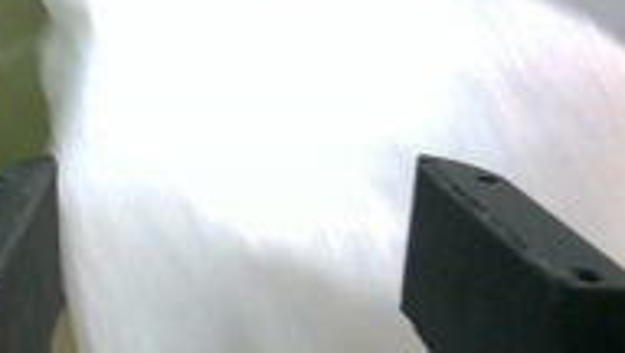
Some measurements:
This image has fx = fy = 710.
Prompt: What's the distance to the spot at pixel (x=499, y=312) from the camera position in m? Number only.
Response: 0.09

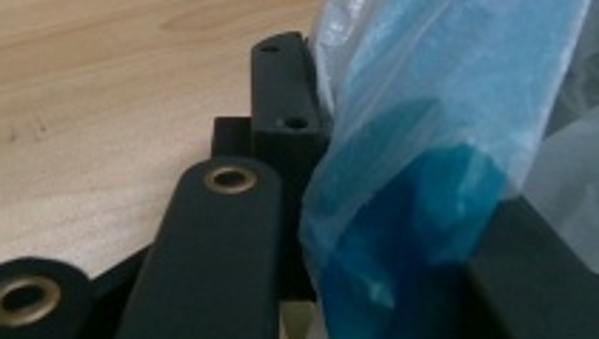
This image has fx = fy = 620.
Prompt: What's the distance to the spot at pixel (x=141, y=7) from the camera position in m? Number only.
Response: 0.28

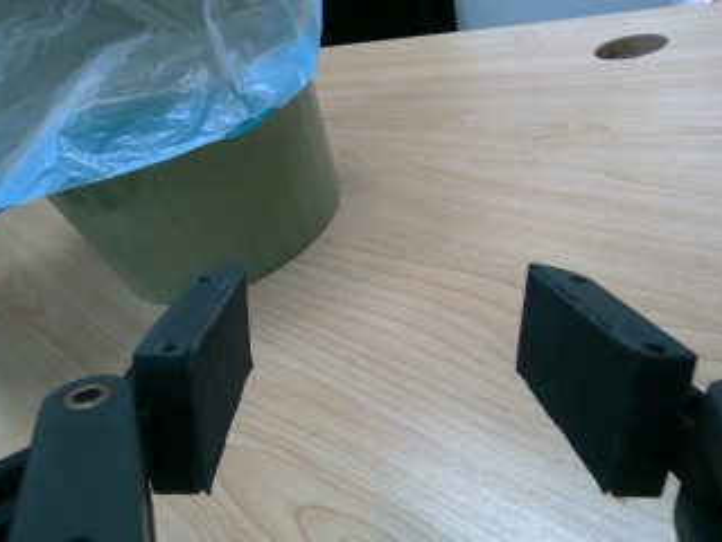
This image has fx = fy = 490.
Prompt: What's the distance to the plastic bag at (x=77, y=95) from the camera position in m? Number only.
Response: 0.19

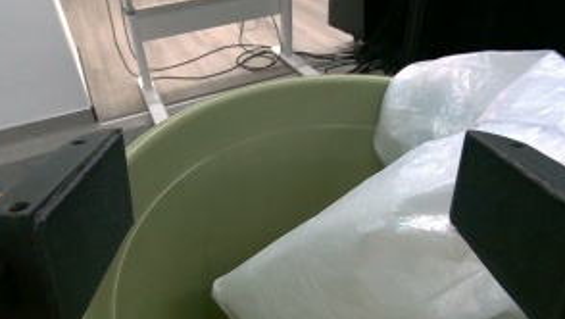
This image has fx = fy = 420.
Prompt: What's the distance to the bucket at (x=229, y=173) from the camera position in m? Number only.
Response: 0.25

